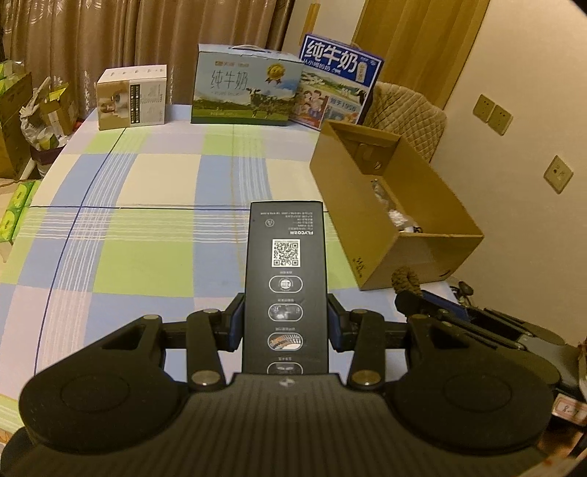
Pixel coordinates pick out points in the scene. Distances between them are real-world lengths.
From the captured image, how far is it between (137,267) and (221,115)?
487mm

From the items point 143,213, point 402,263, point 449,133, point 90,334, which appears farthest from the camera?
point 449,133

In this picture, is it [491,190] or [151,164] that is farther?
[491,190]

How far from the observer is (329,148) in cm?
52.8

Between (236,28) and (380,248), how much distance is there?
4.842 feet

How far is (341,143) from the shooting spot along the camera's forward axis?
476 millimetres

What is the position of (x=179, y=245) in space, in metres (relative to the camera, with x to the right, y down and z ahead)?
(-0.166, 0.019, 0.400)

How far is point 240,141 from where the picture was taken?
25.65 inches

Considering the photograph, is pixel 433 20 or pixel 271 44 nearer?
pixel 433 20

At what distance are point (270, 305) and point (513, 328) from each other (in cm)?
18.3

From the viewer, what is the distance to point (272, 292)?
135 millimetres

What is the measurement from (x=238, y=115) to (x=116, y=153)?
0.339 m

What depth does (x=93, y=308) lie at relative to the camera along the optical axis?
11.31 inches

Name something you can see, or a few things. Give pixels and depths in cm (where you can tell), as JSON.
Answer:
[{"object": "checked tablecloth", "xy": [147, 228], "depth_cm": 40.5}, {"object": "small white box", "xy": [132, 97], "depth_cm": 53.4}, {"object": "open cardboard box", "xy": [396, 206]}, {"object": "tall black product box", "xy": [285, 279], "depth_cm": 13.8}]

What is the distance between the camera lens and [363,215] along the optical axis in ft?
1.344

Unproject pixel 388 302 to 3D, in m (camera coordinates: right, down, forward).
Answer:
(0.167, 0.114, 0.417)

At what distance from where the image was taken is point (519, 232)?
670mm

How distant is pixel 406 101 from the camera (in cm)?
83.3
